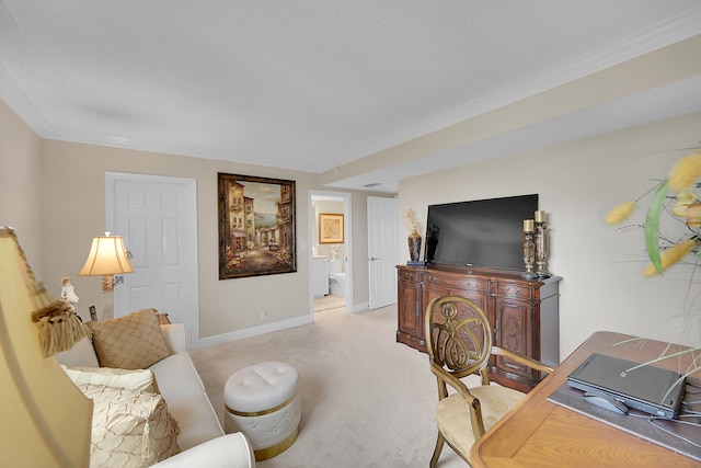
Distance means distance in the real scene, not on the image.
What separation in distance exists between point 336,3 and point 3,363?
66.9 inches

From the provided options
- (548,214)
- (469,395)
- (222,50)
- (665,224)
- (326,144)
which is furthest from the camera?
(326,144)

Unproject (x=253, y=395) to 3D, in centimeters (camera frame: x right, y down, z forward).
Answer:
(-61, 101, 183)

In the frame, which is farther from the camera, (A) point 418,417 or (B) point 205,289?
(B) point 205,289

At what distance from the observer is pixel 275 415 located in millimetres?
1854

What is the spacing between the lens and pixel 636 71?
1724 mm

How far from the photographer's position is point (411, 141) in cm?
306

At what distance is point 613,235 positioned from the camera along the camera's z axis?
2.38 m

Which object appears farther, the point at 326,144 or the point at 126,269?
the point at 326,144

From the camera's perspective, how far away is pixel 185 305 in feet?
11.9

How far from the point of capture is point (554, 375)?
1.27m

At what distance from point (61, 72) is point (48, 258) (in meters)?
1.90

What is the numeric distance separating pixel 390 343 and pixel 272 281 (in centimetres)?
188

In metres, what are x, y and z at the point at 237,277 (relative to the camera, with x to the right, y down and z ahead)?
(-1.53, 0.59, 3.93)

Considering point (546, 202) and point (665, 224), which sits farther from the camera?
point (546, 202)

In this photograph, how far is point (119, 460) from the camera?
0.97 metres

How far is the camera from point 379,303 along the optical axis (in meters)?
5.37

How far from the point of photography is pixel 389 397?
2482 millimetres

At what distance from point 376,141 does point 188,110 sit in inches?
75.0

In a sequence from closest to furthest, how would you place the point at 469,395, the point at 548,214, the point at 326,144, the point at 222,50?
the point at 469,395 < the point at 222,50 < the point at 548,214 < the point at 326,144

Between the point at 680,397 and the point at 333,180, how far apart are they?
395 cm

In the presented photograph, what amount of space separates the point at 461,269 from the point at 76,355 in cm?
326

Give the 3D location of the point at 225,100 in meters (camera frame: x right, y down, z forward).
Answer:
(-1.01, -1.07, 2.33)
